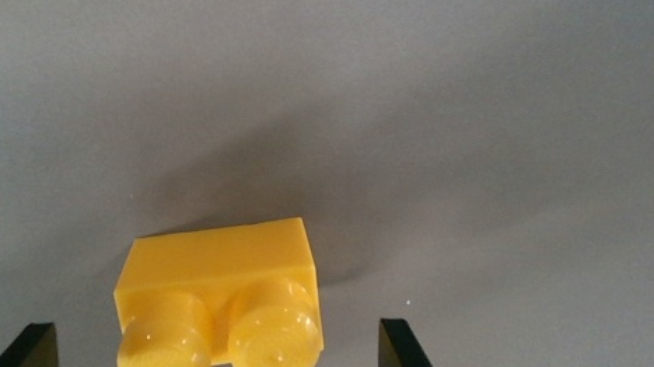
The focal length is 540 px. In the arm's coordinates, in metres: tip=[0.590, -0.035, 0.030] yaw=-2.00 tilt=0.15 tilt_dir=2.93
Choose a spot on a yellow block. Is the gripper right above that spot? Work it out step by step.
Yellow block: at (219, 310)
Going straight down, the gripper lands at: (220, 331)
Gap right in the picture ≈ 0.000 m
Gap up in the picture ≈ 0.008 m
Picture right, in the arm's axes = (cos(yaw), sin(yaw)) = (cos(-2.00), sin(-2.00)) = (-0.416, -0.909)
Picture up, in the arm's axes = (-sin(yaw), cos(yaw)) = (0.909, -0.416)
Move = gap right * picture right + gap up * picture up = 0.000 * (-0.416, -0.909) + 0.008 * (0.909, -0.416) = (0.007, -0.003) m
Target = tip + move = (0.590, -0.035) + (0.007, -0.003) = (0.597, -0.038) m
Length of the move = sqrt(0.007^2 + (-0.003)^2) = 0.008 m
Lined up (within 0.02 m)? 0.008 < 0.02, so yes
